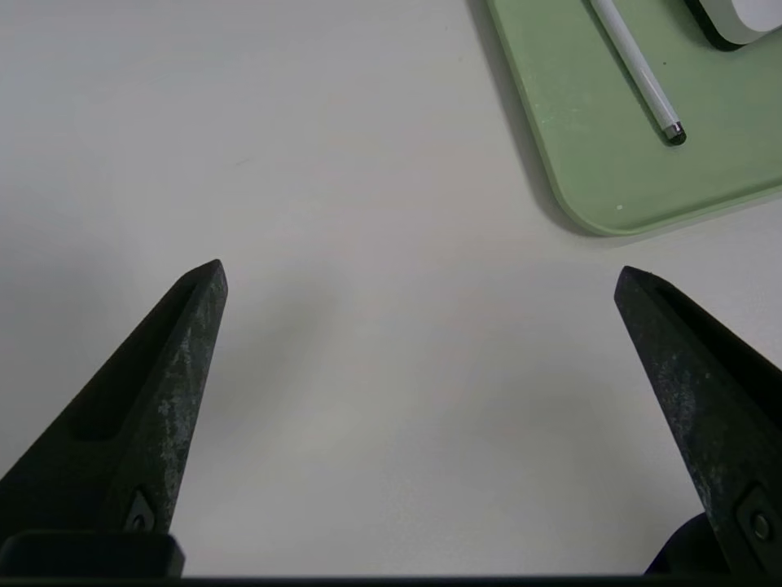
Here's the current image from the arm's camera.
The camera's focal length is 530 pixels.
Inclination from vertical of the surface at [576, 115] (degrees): 89
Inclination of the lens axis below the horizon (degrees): 81
